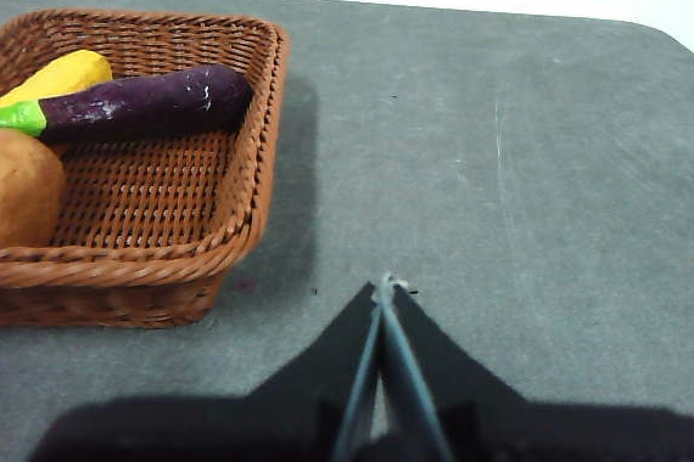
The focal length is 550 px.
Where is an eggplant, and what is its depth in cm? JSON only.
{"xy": [199, 99], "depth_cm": 35.4}
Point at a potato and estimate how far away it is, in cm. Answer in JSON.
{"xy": [28, 174], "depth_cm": 25.2}
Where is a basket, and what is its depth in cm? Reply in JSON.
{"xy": [163, 213], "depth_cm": 31.6}
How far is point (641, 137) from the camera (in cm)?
46.1
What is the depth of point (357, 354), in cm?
9.1
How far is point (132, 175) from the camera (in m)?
0.340
